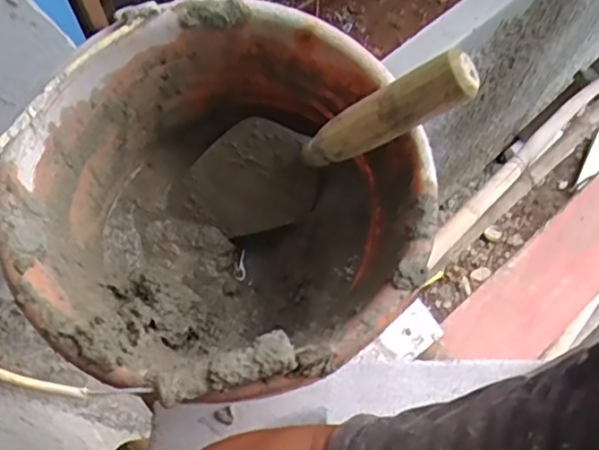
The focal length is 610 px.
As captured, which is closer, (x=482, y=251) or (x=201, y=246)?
(x=201, y=246)

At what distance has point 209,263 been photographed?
1.720ft

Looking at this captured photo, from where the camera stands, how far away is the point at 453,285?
2556mm

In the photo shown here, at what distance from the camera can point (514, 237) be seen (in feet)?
8.75

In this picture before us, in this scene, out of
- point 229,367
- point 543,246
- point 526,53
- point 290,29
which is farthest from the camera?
point 526,53

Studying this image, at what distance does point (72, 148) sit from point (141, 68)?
0.255 ft

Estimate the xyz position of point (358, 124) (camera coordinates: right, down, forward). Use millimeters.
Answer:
(39, -67, 404)

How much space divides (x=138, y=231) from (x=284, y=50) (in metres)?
0.20

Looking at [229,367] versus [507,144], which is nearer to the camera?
[229,367]

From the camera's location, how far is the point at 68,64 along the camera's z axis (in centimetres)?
40.3

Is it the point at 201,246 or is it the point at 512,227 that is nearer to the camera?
the point at 201,246

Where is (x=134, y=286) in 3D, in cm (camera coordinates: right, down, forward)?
(-13.7, 5.1, 50.5)

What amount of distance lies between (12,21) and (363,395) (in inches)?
16.98

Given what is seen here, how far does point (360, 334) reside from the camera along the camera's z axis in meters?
0.37

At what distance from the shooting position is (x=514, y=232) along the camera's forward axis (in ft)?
8.79

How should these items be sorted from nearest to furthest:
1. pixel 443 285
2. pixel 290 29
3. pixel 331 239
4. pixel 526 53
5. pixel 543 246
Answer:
pixel 290 29 < pixel 331 239 < pixel 543 246 < pixel 526 53 < pixel 443 285

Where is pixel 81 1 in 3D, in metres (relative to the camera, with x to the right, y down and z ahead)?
(-0.848, -0.871, 2.374)

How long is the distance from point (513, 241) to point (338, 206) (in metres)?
2.35

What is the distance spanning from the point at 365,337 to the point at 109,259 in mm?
241

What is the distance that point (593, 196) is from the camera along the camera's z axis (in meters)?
0.72

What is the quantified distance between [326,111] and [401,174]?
97 mm

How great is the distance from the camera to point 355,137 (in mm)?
411

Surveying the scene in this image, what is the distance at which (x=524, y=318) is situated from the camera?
659mm
